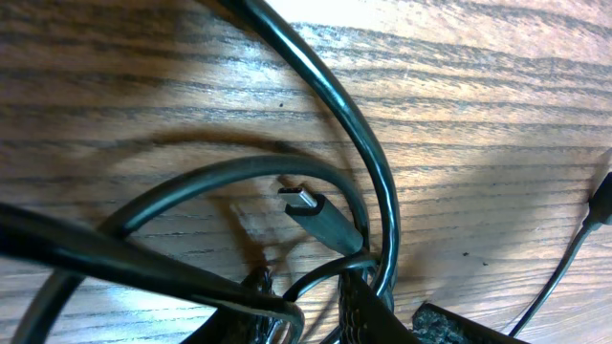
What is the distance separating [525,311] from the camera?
0.217 m

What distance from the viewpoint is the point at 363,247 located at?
3.90 inches

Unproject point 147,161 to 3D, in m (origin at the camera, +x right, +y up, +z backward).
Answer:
(-0.033, 0.002, -0.064)

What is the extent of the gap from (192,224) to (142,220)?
0.013 meters

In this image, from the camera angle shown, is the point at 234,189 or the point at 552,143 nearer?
the point at 234,189

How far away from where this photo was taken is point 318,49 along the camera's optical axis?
0.212 feet

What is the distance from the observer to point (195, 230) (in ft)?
0.255

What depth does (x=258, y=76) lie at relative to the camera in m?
0.063

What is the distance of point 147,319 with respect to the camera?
8.8cm

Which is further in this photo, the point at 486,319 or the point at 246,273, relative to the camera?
the point at 486,319

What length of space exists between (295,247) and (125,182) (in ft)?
0.165

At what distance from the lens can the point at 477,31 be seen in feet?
0.252

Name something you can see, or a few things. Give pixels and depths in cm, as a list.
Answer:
- small flat plug (311, 210): 8.1 cm

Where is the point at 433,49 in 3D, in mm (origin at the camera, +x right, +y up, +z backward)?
(31, 30, -75)

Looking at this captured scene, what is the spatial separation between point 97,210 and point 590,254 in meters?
0.271

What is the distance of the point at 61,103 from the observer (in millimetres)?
53

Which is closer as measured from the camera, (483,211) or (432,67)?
(432,67)
